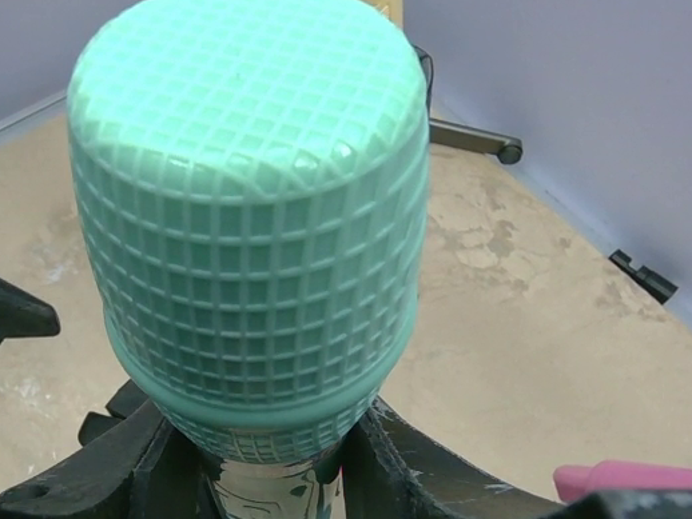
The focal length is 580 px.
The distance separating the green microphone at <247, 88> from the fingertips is 105 mm.
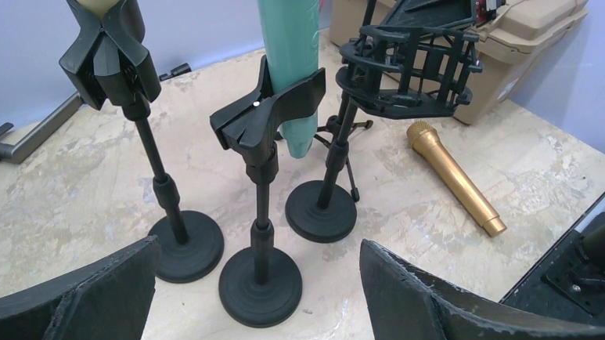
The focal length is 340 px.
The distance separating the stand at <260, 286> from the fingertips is 300 mm.
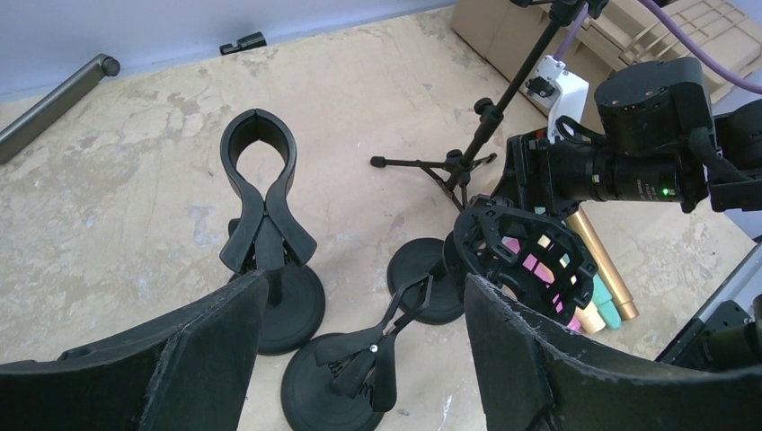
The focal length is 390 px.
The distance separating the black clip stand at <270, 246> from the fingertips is 91 mm.
